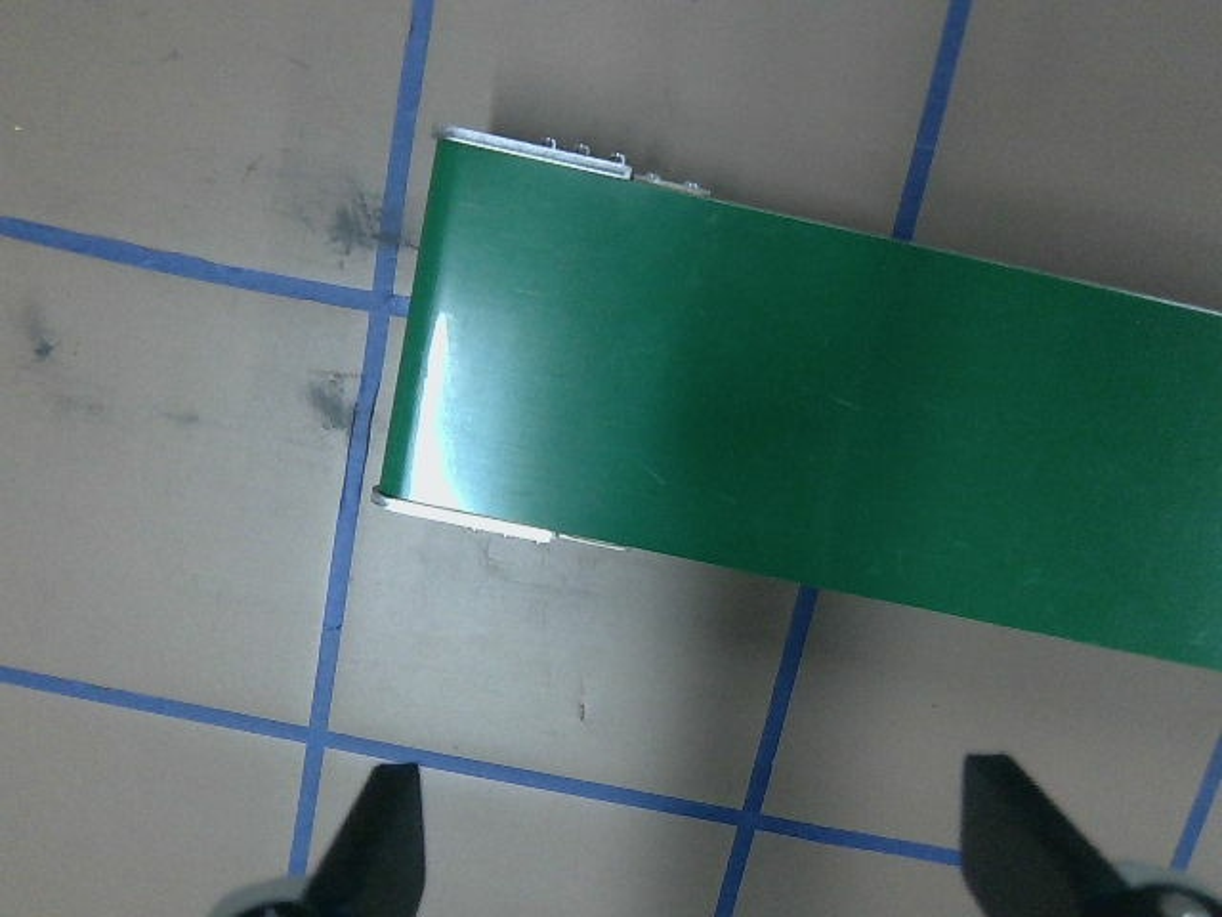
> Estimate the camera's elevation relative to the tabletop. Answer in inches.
about 17.4 in
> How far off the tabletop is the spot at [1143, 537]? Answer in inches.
about 2.6 in
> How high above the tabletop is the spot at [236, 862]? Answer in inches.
about 0.0 in
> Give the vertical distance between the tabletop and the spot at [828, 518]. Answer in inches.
about 2.8 in
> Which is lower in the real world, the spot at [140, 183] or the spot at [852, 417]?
the spot at [140, 183]
